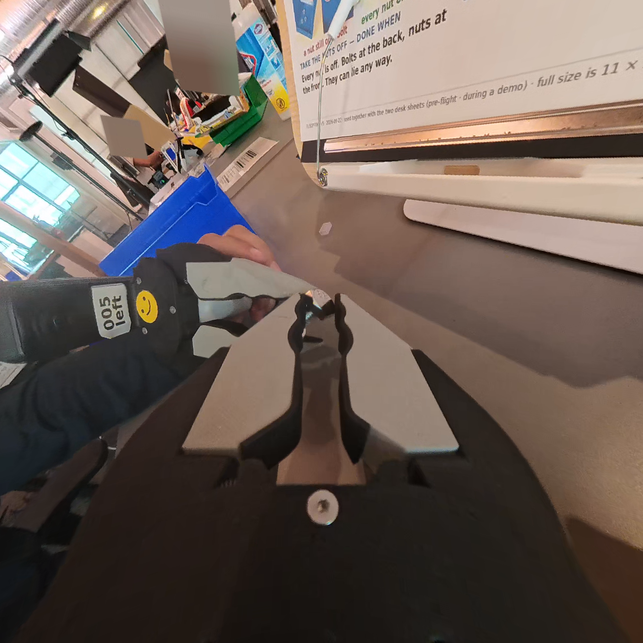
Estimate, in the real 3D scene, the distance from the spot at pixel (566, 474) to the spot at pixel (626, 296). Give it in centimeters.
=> 9.9 centimeters
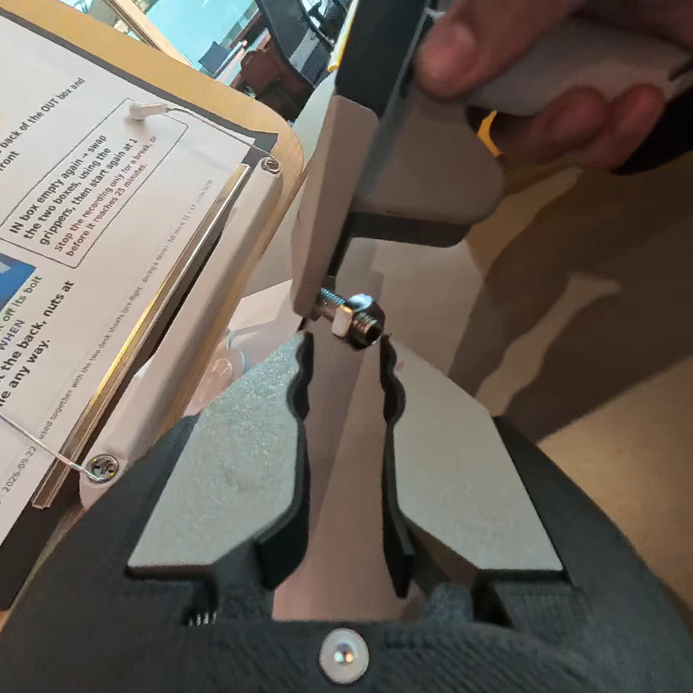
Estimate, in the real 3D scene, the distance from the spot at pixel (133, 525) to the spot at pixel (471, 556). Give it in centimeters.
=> 5.7 centimeters
